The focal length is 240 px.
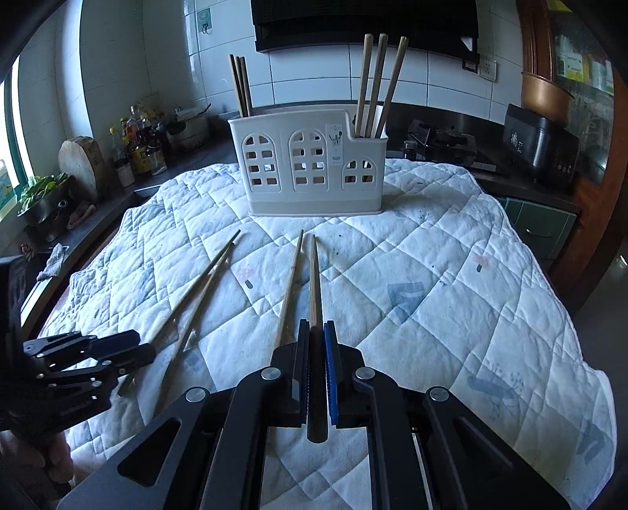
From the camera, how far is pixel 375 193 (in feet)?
0.990

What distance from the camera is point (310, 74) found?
762mm

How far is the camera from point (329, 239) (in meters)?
0.284

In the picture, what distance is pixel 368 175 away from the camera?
283 millimetres

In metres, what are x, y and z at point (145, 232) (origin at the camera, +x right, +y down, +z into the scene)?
(-0.291, -0.061, 0.345)

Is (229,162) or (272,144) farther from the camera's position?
(229,162)

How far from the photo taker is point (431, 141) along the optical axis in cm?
63.4

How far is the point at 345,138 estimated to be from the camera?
249mm

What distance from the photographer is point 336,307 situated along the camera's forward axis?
0.212 metres

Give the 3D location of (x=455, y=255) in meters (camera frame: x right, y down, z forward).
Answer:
(0.168, -0.014, 0.248)

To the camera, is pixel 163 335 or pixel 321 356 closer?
pixel 321 356

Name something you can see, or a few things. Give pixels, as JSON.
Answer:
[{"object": "chopstick", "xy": [314, 281]}]

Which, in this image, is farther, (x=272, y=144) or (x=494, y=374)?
(x=272, y=144)

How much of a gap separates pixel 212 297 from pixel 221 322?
0.035 metres

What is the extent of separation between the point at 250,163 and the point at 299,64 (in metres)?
0.829

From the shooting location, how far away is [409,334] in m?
0.185

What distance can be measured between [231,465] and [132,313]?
258 millimetres

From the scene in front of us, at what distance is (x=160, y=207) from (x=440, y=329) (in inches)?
19.78
